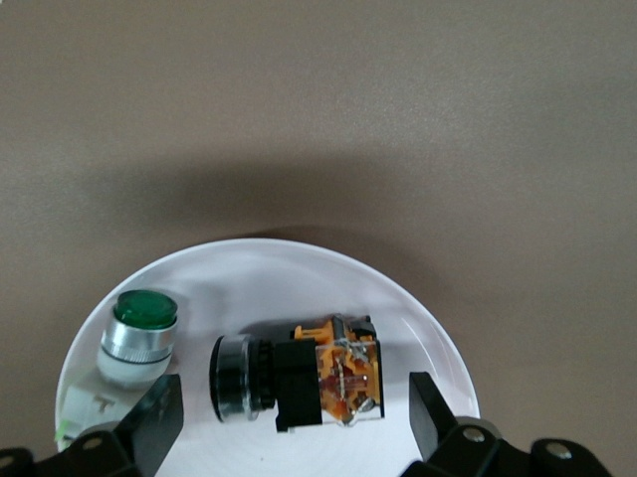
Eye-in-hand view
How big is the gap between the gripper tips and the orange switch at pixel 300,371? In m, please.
0.016 m.
